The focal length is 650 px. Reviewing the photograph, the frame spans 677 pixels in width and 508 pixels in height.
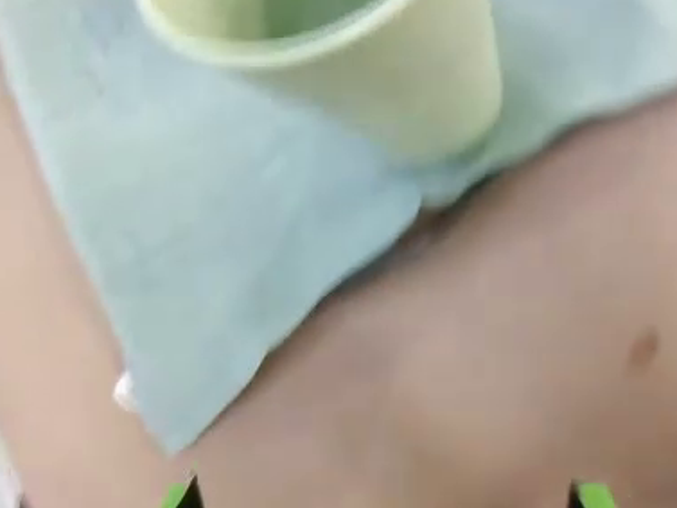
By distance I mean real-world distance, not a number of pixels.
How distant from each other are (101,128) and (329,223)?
0.500 ft

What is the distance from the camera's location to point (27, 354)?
0.37m

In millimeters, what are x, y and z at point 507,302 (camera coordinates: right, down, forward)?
(72, 20, 270)

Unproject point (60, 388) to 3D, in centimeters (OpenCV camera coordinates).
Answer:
(-16.6, 7.7, 35.8)

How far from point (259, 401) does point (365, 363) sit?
0.06 metres

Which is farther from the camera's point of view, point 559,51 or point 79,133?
point 79,133

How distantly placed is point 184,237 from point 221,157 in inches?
1.70

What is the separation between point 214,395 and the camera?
11.84 inches

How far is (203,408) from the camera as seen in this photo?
1.006 ft

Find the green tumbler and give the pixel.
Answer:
(333, 0)

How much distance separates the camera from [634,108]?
0.848 feet

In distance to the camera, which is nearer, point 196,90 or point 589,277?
point 589,277

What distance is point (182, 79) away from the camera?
0.33 meters

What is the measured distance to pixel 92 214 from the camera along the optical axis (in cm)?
33.1

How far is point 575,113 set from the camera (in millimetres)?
257

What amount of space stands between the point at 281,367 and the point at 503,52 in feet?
0.57

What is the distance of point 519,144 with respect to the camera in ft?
0.86

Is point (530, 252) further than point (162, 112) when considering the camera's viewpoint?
No
